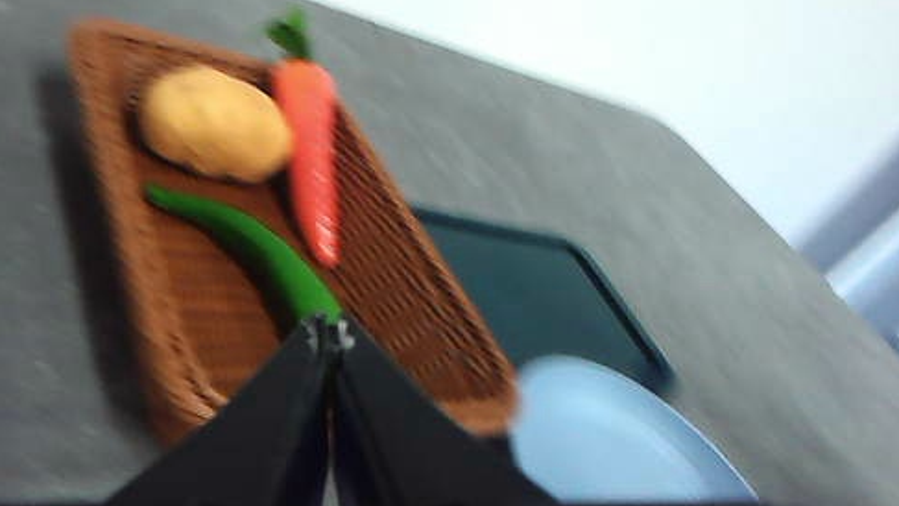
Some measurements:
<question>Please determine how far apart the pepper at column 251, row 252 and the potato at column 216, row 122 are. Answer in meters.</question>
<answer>About 0.080m.</answer>
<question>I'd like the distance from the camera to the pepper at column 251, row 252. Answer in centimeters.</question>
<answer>Maybe 44.8cm.</answer>
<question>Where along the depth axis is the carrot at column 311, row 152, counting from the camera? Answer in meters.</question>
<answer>It's 0.515m away.</answer>
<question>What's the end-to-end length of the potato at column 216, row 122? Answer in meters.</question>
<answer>It's 0.095m long.</answer>
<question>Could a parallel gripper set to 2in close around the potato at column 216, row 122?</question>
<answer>No.</answer>
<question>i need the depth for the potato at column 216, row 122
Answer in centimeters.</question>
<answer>Looks like 47.7cm.</answer>
